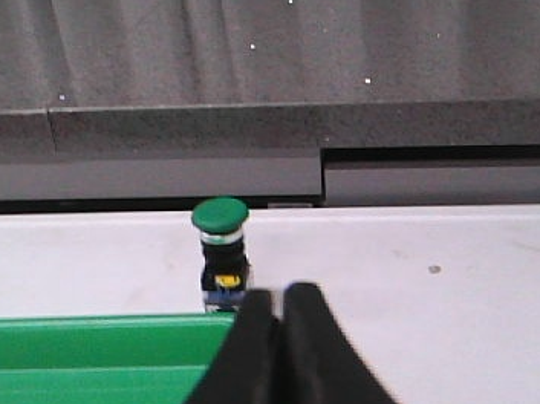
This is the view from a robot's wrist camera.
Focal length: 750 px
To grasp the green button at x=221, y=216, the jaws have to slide left.
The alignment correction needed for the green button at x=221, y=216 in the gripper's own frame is 0.038 m left and 0.146 m down.
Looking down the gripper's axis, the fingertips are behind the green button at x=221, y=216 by 0.338 m.
